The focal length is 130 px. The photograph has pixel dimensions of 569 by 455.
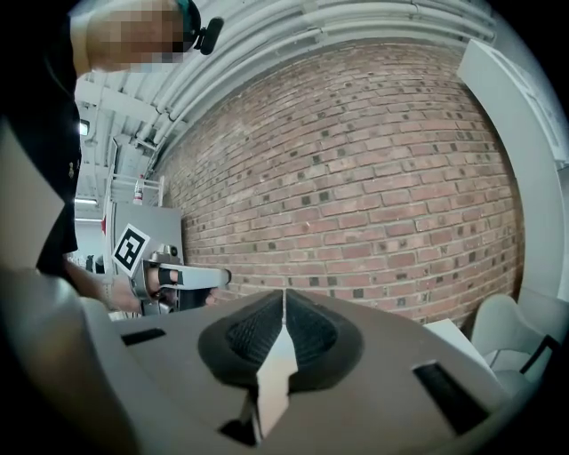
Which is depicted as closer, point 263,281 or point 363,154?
point 363,154

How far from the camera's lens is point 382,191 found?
43.9cm

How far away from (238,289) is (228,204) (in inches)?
20.00

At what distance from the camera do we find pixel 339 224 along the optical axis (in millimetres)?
507

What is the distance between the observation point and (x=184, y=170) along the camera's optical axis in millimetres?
1084

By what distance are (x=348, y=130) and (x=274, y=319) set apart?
0.696 m

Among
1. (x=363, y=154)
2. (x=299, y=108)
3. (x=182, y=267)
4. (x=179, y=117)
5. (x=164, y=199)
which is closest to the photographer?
(x=182, y=267)

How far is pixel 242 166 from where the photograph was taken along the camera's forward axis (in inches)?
28.91

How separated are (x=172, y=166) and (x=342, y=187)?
1.818 meters

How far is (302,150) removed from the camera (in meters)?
0.578

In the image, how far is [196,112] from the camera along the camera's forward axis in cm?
104.5

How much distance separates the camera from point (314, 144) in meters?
0.555

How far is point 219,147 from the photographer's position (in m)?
0.850

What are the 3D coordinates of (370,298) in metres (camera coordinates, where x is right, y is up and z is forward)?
(0.340, -0.286, 0.441)

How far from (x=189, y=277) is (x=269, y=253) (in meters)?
0.501

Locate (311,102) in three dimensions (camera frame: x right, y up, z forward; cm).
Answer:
(14.5, 65.3, 55.7)

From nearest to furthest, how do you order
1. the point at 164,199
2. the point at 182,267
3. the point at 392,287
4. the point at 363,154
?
the point at 182,267
the point at 392,287
the point at 363,154
the point at 164,199

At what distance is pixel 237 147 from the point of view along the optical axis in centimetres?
76.2

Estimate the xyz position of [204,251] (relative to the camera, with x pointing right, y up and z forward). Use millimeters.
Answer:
(-565, -180, 871)

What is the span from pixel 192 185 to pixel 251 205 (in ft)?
2.322

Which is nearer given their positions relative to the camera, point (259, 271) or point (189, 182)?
point (259, 271)

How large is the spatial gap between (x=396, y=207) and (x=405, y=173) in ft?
0.468

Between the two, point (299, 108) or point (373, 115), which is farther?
point (299, 108)
